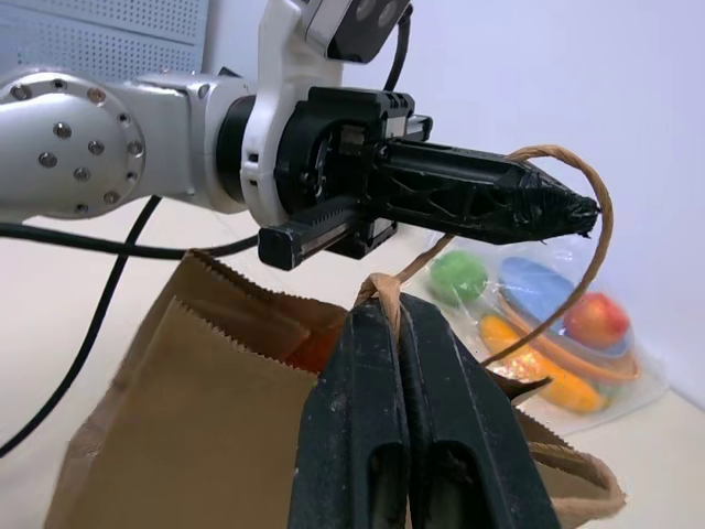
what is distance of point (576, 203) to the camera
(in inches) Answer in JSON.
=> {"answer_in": 4.9}
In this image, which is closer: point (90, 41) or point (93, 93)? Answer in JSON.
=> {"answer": "point (93, 93)"}
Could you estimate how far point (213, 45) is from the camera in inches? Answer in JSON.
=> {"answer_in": 40.3}
